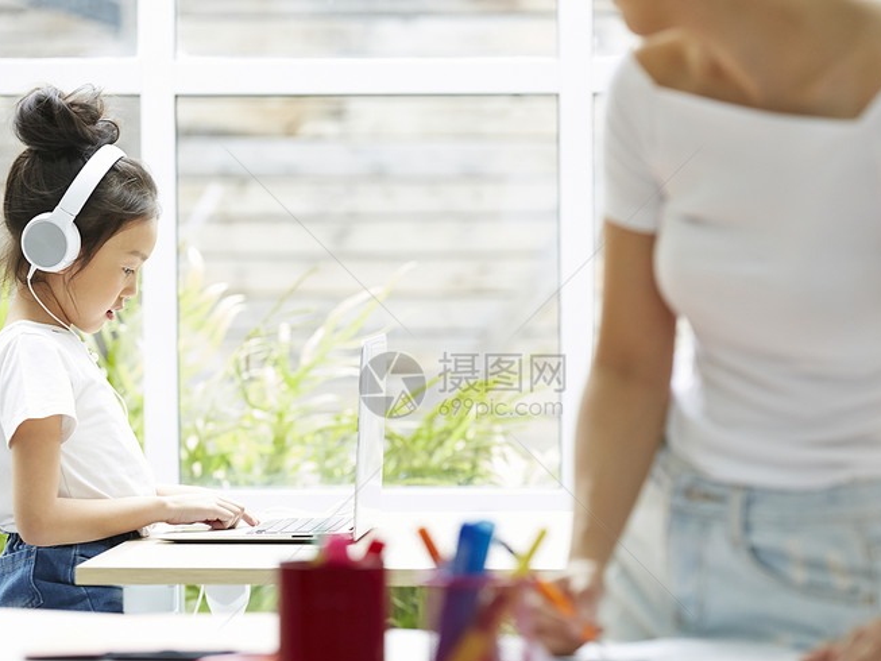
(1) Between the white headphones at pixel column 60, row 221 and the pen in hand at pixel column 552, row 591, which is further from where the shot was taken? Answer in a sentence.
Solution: When the pen in hand at pixel column 552, row 591 and the white headphones at pixel column 60, row 221 are compared by camera distance, the farther is the white headphones.
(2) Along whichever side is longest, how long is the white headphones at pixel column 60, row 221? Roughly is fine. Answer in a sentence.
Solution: A ruler laid along the white headphones at pixel column 60, row 221 would read about 0.2 m.
